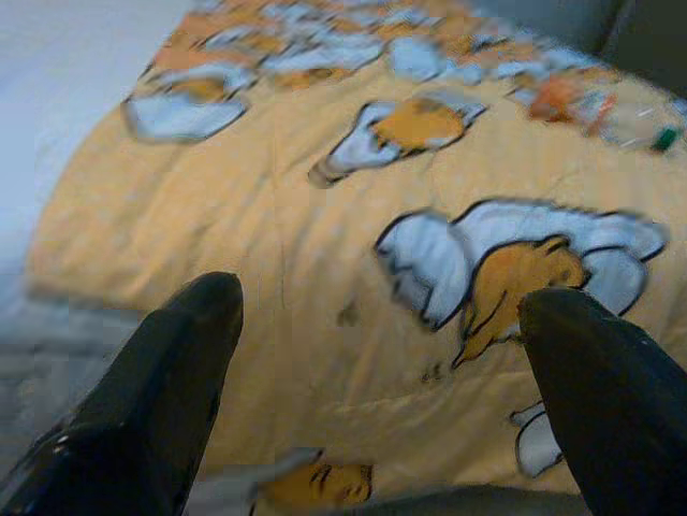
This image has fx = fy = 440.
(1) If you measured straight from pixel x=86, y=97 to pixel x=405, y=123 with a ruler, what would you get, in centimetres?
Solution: ~39.1 centimetres
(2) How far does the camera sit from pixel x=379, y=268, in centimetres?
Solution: ~40.9 centimetres
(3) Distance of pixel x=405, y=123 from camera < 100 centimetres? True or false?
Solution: true
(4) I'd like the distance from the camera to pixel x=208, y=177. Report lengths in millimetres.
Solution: ~414 millimetres
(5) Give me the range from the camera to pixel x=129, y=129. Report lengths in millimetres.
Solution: ~457 millimetres
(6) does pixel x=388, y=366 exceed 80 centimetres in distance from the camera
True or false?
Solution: false
